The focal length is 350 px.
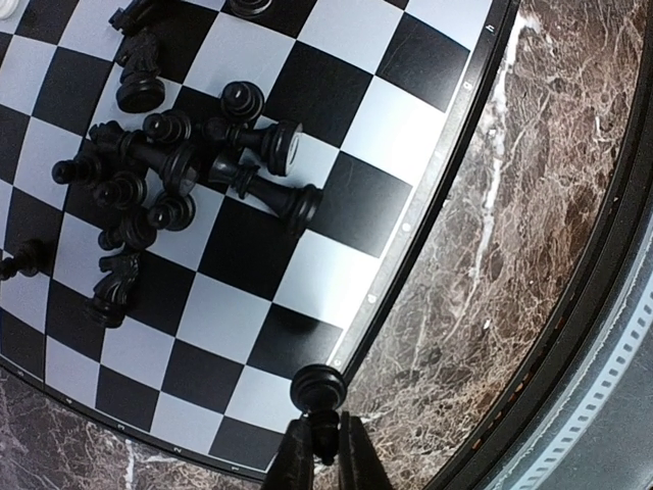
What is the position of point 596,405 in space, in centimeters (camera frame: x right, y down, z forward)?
(22.1, 12.6, 19.6)

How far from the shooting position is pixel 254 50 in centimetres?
11.2

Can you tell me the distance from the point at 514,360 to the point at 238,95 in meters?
0.196

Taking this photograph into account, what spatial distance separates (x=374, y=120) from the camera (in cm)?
12.2

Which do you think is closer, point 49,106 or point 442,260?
point 49,106

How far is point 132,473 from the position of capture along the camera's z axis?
0.565 ft

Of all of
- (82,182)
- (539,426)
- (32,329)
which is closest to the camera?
(82,182)

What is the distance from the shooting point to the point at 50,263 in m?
0.122

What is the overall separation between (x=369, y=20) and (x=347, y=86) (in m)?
0.029

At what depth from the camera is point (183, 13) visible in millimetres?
105

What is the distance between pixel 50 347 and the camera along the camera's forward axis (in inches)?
5.15

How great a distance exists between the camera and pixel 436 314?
0.162m

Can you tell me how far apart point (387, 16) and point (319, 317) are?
122mm

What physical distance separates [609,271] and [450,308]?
0.123m

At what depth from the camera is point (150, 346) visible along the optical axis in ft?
0.441

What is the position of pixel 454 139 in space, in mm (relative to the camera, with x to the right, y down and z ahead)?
(54, -42, 126)

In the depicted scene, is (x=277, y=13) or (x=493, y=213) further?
(x=493, y=213)
